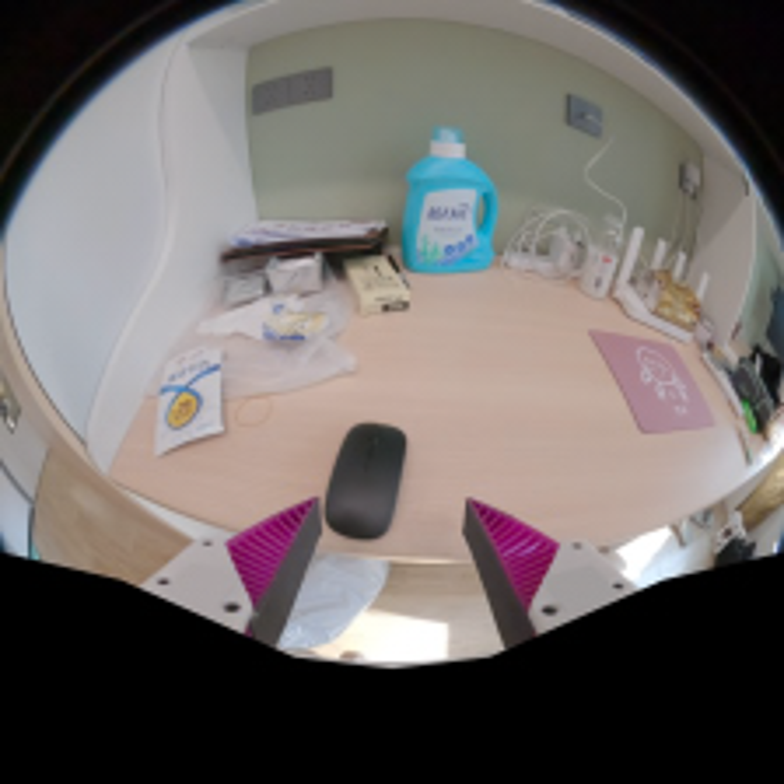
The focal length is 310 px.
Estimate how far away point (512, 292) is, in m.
0.495
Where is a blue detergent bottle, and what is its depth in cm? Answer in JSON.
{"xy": [442, 232], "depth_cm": 46.4}
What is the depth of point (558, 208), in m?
0.500
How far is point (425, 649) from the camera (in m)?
0.683
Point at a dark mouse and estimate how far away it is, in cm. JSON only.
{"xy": [369, 467], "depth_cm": 24.6}
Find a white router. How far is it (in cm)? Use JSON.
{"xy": [624, 292], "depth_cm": 48.2}
